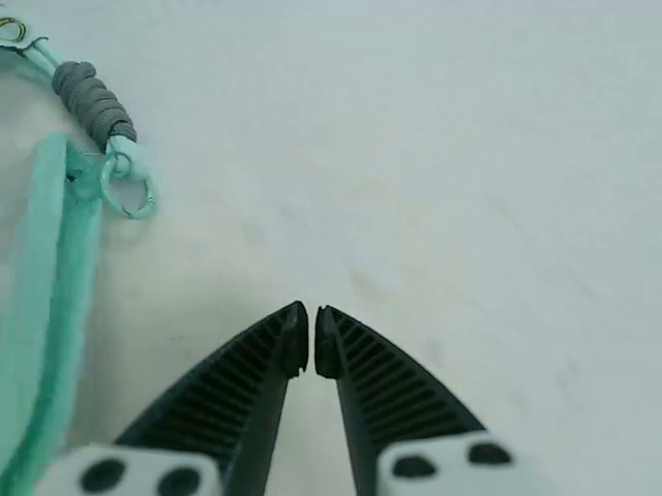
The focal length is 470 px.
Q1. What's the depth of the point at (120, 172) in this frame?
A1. Approximately 18.8 centimeters

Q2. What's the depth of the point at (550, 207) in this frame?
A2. Approximately 19.3 centimeters

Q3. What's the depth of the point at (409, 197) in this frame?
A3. Approximately 19.5 centimeters

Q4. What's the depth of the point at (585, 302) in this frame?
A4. Approximately 18.4 centimeters

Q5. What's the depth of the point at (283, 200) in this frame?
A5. Approximately 19.5 centimeters

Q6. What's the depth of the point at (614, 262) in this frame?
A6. Approximately 18.8 centimeters

